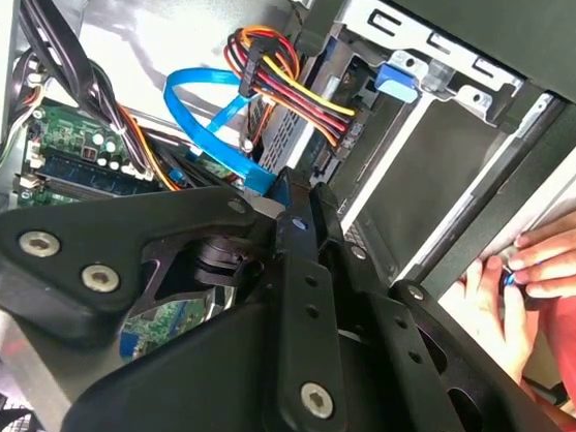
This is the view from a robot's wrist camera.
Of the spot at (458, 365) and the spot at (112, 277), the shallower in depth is the spot at (112, 277).
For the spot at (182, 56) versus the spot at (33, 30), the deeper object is the spot at (182, 56).
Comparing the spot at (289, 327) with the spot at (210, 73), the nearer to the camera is the spot at (289, 327).
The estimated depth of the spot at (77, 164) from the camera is 12.2 inches.
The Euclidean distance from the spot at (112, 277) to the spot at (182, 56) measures 10.5 inches.
